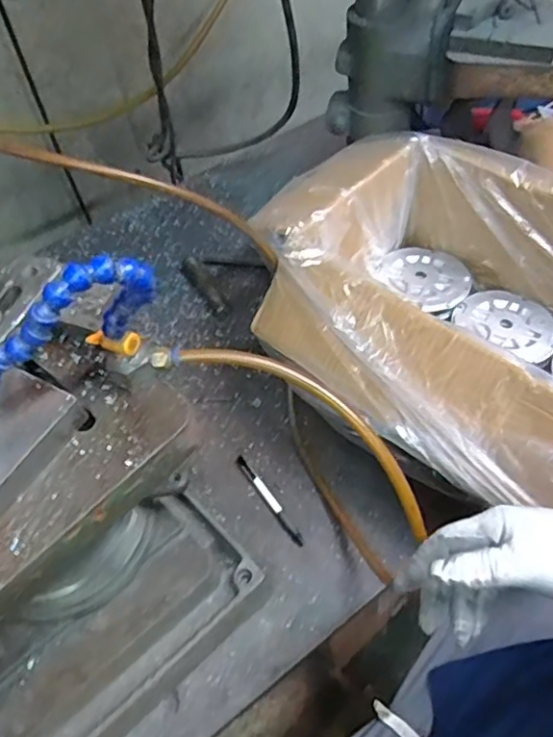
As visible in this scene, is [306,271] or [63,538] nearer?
[63,538]

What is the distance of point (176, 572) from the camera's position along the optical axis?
2.113 feet

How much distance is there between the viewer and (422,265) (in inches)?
34.46

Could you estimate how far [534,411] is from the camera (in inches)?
21.84

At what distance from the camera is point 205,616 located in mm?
644

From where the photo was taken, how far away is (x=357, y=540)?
0.674m

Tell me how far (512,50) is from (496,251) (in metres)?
0.238

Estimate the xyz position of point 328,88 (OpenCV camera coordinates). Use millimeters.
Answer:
(141, -712, 1596)

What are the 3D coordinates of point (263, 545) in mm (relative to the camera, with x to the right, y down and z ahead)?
(-11, 205, 720)

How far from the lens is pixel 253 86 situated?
140.1cm

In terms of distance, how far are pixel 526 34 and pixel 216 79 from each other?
2.644 ft

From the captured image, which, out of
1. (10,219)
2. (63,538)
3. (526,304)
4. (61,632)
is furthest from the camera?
(10,219)

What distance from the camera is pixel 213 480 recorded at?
2.561ft

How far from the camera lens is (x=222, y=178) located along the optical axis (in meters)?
1.144

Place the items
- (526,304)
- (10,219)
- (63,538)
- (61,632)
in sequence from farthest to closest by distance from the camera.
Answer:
(10,219) > (526,304) > (61,632) > (63,538)

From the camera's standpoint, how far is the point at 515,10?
0.748 m

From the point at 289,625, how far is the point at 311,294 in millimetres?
359

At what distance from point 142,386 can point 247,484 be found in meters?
0.328

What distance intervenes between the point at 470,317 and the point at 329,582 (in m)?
0.385

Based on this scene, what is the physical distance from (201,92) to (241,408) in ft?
2.834

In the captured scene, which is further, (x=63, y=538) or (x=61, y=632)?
(x=61, y=632)

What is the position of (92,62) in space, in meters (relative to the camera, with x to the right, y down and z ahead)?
(-0.315, -0.535, 1.129)
